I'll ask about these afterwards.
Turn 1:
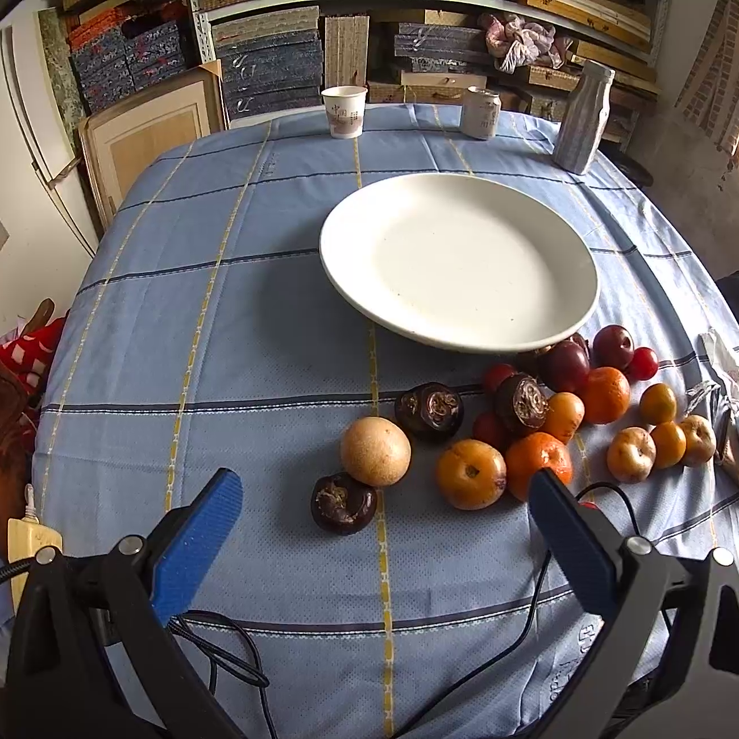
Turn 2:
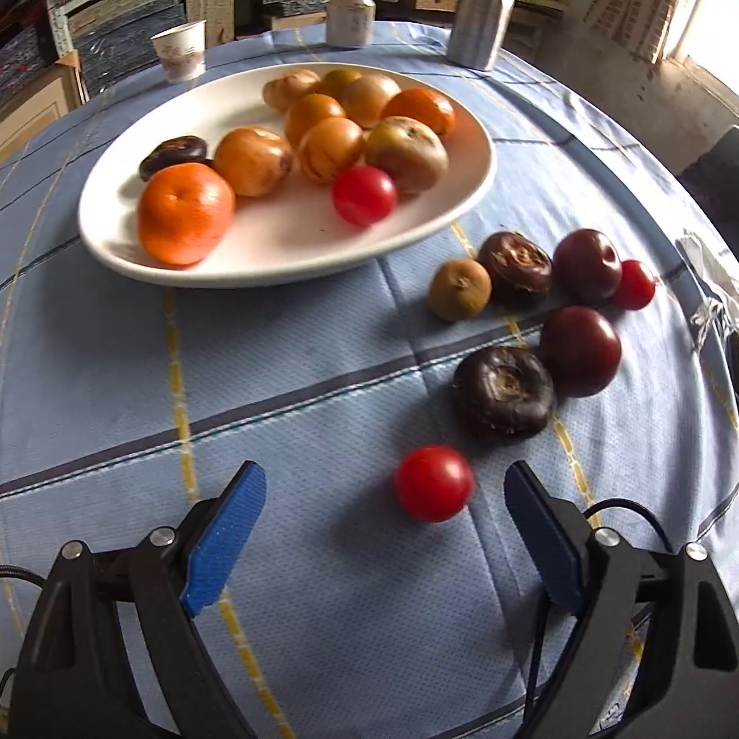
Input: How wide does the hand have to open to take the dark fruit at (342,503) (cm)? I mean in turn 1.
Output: 4.0 centimetres
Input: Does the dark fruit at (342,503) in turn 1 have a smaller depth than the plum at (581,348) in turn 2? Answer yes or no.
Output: no
